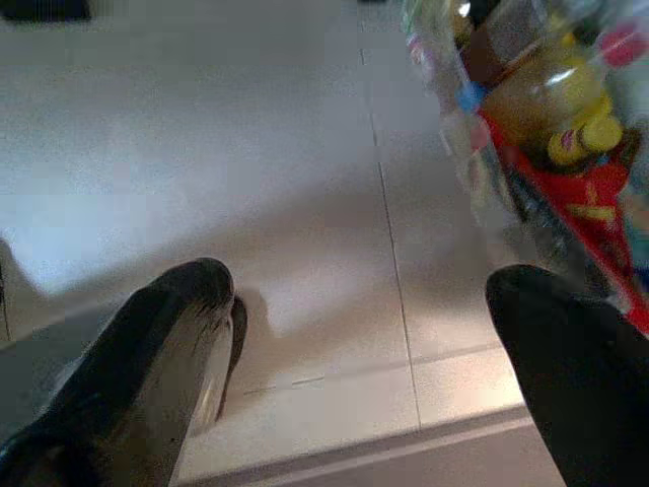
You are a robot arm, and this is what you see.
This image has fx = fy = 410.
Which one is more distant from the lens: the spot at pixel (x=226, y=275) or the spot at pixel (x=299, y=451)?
The spot at pixel (x=299, y=451).
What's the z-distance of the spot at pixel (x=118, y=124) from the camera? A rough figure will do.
~0.63 m.
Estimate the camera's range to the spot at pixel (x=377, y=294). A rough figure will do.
~0.66 m.
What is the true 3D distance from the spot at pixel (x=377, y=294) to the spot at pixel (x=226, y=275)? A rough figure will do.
~0.58 m.
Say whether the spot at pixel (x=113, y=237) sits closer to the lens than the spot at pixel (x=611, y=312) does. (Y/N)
N.
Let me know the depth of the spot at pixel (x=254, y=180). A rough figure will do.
~0.66 m.
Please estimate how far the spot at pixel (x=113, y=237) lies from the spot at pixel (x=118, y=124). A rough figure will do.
~0.17 m.
